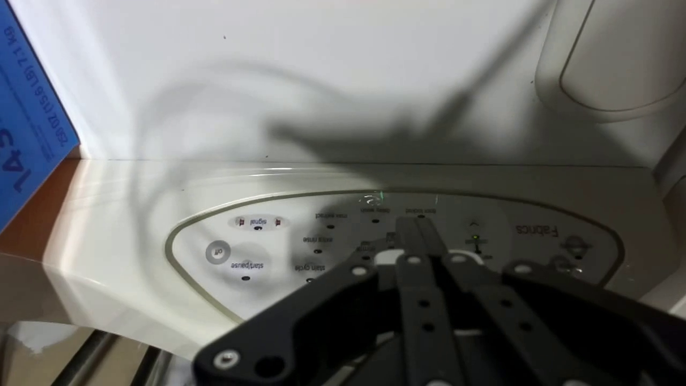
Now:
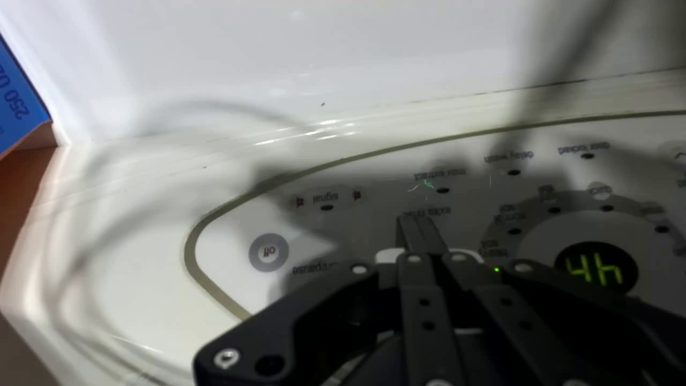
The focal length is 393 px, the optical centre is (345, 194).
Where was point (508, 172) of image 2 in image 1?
[372, 220]
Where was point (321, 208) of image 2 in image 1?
[254, 228]
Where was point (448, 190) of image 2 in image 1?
[333, 226]
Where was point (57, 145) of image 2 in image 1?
[80, 158]
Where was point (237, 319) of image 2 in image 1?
[194, 291]
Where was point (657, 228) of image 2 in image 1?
hidden
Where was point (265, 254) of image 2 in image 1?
[215, 253]
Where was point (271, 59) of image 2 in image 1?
[234, 127]
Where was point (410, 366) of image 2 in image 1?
on the gripper
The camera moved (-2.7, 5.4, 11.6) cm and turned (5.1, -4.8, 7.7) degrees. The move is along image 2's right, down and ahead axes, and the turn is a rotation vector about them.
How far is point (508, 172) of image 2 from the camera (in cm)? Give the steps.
Match in image 1: (372, 220)
Lens distortion: small
Corrected for the turn = (372, 220) rotated by (-5.1, 4.8, -7.7) degrees = (411, 250)
Parallax in x = 411 − 508 = -97 px
Pixels from centre = 411 − 345 = 66 px
Depth = (focal length × move right − pixels from centre × move ahead) ÷ parallax = (393 × (-2.7) − 66 × 11.6) ÷ (-97) = (-1061.1 − 765.6) ÷ (-97) = -1826.7 ÷ (-97) = 18.8 cm
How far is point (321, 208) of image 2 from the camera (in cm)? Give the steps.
Match in image 1: (254, 228)
Lens distortion: small
Corrected for the turn = (254, 228) rotated by (-5.1, 4.8, -7.7) degrees = (295, 272)
Parallax in y = 272 − 208 = 64 px
Pixels from centre = 272 − 194 = 78 px
Depth = (focal length × move down − pixels from centre × move ahead) ÷ parallax = (393 × 5.4 − 78 × 11.6) ÷ 64 = (2122.2 − 904.8) ÷ 64 = 1217.4 ÷ 64 = 19.0 cm
